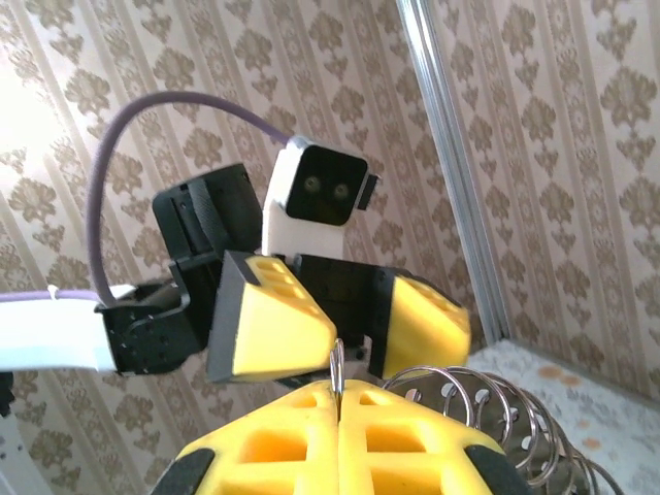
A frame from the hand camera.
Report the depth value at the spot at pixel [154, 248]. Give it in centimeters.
70.5 centimeters.
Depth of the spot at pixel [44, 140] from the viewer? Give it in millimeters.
640 millimeters from the camera.
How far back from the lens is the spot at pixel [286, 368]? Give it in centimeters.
14.0 centimeters, roughly.
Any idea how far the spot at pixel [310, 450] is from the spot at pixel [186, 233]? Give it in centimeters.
Just about 23.8 centimeters.
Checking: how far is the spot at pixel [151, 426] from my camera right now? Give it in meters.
Estimated at 0.737 meters.
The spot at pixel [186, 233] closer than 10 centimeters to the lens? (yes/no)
No.
